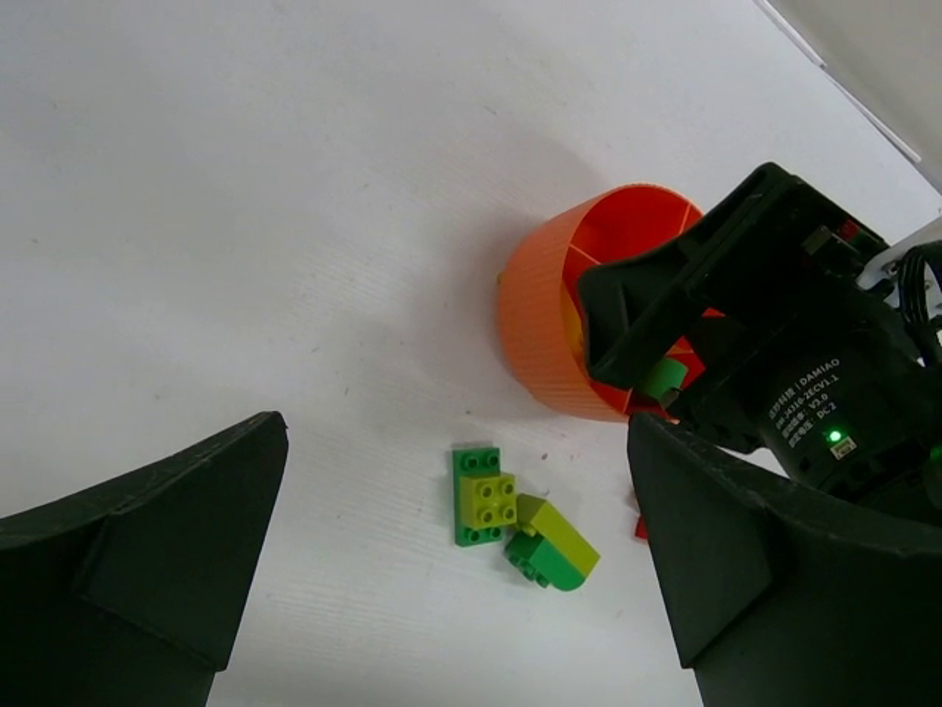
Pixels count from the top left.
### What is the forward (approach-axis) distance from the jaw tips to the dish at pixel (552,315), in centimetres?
It's 14.2 centimetres.

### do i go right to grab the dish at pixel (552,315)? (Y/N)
Y.

